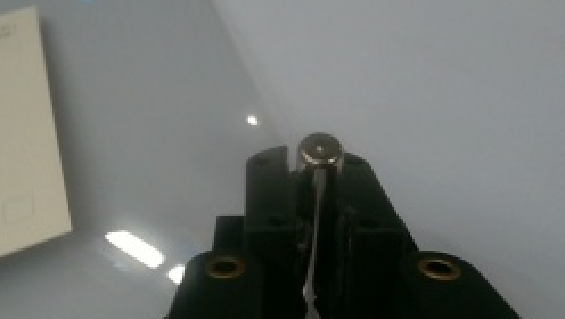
Is it the sheet at (149, 67) or the point at (559, 315) that's farther from the camera?
1) the point at (559, 315)
2) the sheet at (149, 67)
Answer: 2
which is nearer, the point at (254, 228) or the point at (443, 101)
1) the point at (254, 228)
2) the point at (443, 101)
Answer: 1
By what amount is the point at (288, 119) deeper than the point at (194, 242)?
1) 0.6 inches
2) 1.1 inches
3) 0.4 inches
Answer: 2
is the point at (447, 140) further away than 15 inches from cam
1) No
2) Yes
Answer: 1
Checking: how far is the point at (242, 153) from my camera right now?
1) 6.8 inches
2) 3.6 inches
Answer: 1
Estimate the real-world distance between the sheet at (149, 67) and the point at (194, 242).
1) 3.4 inches
2) 1.8 inches
Answer: 1
So how far is the point at (443, 101) from the point at (559, 315)?
1) 3.1 inches
2) 4.8 inches
Answer: 1
